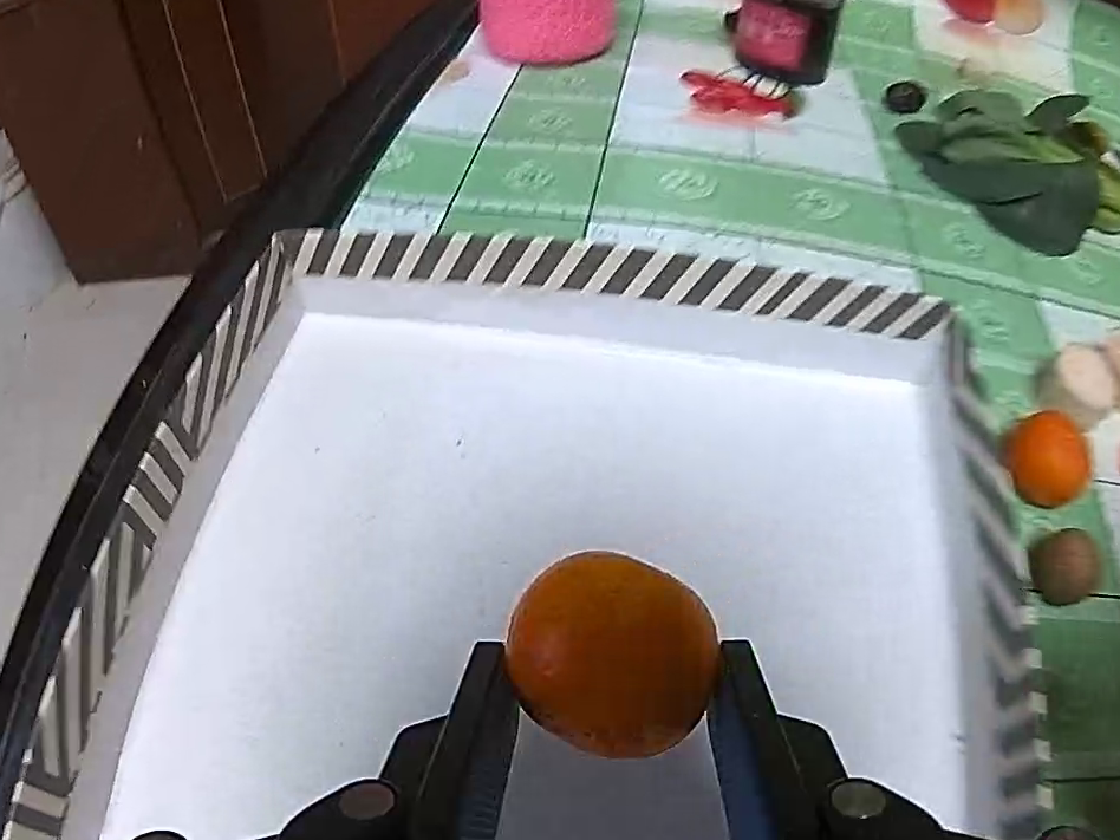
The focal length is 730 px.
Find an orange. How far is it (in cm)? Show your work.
Position in the image: (609, 640)
Endpoints: (517, 607), (707, 702)
Apparent size = sqrt((707 - 517)^2 + (702 - 607)^2) = 212 px
Real size ≈ 3.2 cm
Distance from the camera = focal length * real size / apparent size = 730 * 3.2 / 212 = 11.0 cm
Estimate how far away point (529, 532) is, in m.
0.197
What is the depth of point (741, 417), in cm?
22.2
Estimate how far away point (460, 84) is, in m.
0.346
